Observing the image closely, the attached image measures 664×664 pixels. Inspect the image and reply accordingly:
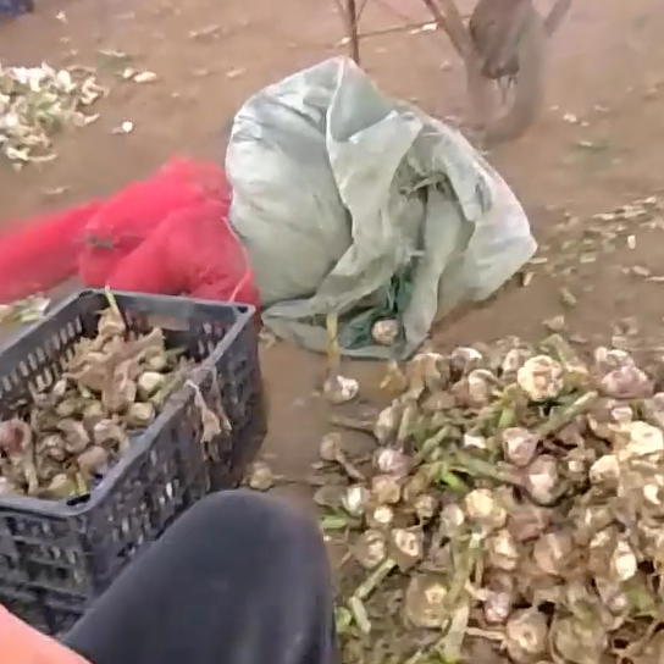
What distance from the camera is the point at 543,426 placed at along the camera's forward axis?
2.841ft

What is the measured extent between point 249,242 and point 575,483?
0.796 m

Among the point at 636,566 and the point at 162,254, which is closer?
the point at 636,566

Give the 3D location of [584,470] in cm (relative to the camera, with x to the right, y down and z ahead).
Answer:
(30.4, 16.7, 82.1)

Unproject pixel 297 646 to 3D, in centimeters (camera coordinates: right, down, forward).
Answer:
(-2.3, 21.1, 45.6)

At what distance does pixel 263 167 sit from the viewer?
1337 mm

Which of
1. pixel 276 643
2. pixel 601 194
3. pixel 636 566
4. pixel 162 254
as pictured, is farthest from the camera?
pixel 601 194

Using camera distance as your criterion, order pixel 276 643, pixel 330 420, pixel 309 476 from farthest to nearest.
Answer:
pixel 330 420 → pixel 309 476 → pixel 276 643

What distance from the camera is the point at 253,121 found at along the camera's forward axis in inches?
54.55

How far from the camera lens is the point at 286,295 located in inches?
53.05

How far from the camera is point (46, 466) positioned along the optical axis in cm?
92.4

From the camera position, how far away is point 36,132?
2.564 m

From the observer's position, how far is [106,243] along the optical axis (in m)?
1.549

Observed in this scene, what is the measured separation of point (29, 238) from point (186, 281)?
0.534m

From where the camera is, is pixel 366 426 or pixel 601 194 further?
pixel 601 194

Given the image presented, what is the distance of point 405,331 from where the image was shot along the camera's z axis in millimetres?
1258

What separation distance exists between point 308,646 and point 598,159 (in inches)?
69.71

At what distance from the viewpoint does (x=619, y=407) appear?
0.830 metres

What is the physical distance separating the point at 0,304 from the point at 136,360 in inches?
27.70

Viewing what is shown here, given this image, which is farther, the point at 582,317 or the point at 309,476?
the point at 582,317

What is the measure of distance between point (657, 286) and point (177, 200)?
1.032 m

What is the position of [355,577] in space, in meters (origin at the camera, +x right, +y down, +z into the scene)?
(0.032, 0.334, 0.923)

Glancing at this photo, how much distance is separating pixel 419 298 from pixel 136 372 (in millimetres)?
511
